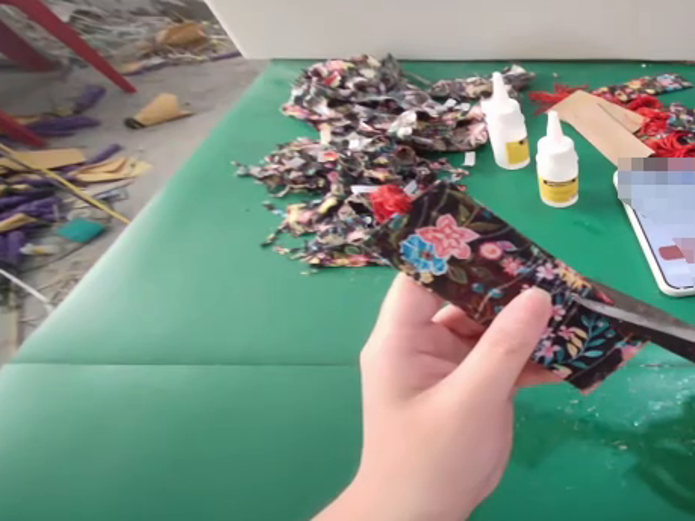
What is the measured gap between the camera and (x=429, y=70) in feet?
1.75

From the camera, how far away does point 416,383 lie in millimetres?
161

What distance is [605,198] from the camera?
13.02 inches

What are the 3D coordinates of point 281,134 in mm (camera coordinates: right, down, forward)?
(-50, -148, 505)

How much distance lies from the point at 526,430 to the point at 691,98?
425mm

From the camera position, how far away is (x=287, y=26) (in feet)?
1.86

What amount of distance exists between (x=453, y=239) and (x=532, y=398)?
0.16m

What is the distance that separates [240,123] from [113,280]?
214mm

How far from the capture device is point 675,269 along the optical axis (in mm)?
265

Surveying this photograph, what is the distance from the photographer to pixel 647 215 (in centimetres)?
29.9

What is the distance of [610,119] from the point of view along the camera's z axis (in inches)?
15.07

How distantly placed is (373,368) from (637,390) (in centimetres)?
16.3

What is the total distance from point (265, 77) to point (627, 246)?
447mm

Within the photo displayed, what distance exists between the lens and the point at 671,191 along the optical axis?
30.8cm

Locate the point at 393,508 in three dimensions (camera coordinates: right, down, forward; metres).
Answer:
(0.013, 0.101, 0.156)

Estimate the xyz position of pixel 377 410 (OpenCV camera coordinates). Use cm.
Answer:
(0.9, 6.4, 16.6)

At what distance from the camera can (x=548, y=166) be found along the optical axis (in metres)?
0.31
